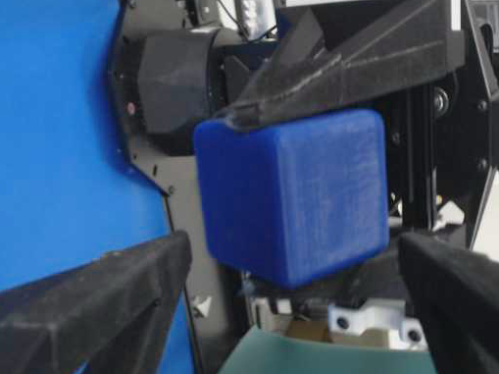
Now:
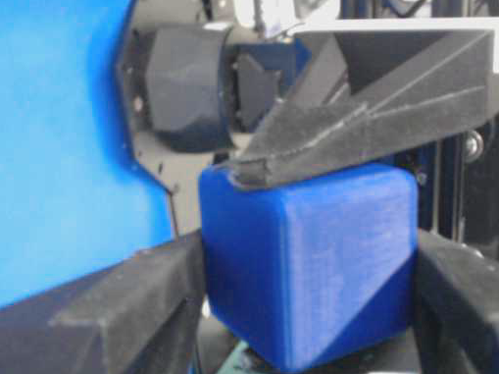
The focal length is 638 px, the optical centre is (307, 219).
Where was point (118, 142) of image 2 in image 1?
[113, 147]
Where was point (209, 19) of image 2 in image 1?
[195, 25]
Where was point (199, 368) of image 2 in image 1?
[202, 364]
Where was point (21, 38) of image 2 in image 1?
[17, 50]
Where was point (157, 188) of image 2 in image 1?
[152, 191]
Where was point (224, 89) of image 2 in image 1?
[213, 90]
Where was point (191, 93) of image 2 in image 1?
[182, 96]
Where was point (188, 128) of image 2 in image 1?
[180, 130]
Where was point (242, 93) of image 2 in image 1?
[231, 94]
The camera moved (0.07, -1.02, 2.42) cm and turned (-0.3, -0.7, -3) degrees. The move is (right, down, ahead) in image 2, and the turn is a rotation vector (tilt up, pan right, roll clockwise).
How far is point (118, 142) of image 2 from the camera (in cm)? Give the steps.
Match in image 1: (113, 147)
Lens distortion: small
With the camera's turn undone = (113, 147) rotated by (0.3, 0.7, 3) degrees = (125, 134)
Shift in y = 134 - 142 = -8 px, too small to triangulate
Depth by eye ≈ 57.2 cm
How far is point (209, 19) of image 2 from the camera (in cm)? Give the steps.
Match in image 1: (195, 25)
Lens distortion: small
With the camera's turn undone = (195, 25) rotated by (0.3, 0.7, 3) degrees = (213, 16)
Shift in x = 213 - 209 = 4 px, too small to triangulate
Depth by eye ≈ 71.2 cm
